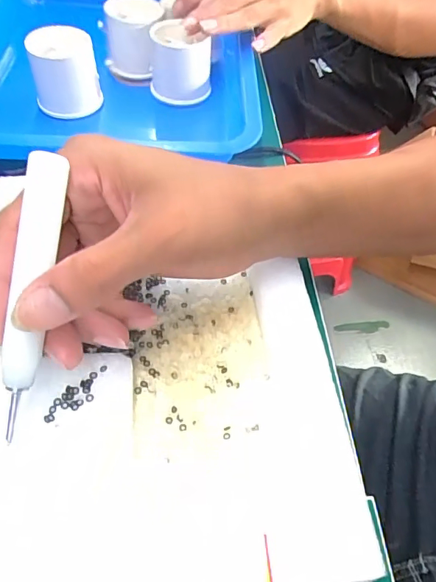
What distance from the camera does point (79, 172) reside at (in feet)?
0.632

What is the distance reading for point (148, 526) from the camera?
19.3 centimetres

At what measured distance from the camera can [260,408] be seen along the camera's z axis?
0.232m

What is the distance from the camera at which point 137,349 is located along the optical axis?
25.0cm

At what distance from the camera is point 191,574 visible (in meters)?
0.180

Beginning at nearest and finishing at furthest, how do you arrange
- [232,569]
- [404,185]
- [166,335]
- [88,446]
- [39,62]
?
[232,569], [88,446], [166,335], [404,185], [39,62]

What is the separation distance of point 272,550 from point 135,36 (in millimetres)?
409

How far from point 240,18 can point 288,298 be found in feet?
0.917

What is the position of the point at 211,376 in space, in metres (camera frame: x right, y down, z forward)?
(-0.004, 0.045, 0.240)

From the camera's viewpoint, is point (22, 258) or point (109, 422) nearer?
point (22, 258)

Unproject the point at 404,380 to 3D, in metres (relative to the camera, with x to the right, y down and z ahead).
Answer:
(0.201, 0.096, 0.496)

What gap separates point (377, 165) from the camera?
10.89 inches

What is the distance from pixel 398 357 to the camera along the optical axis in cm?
112.1

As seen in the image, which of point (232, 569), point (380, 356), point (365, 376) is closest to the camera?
point (232, 569)

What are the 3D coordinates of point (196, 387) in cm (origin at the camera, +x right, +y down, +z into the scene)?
(-1.1, 4.9, 23.6)

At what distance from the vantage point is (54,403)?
211 millimetres

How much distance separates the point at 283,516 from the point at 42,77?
360 mm

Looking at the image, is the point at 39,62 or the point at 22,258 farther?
the point at 39,62

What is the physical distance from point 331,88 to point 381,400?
0.591 metres

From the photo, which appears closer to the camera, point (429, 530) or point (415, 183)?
point (415, 183)

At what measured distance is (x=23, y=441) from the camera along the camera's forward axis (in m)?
0.203

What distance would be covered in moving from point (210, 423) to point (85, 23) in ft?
1.714

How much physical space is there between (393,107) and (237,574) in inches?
35.63
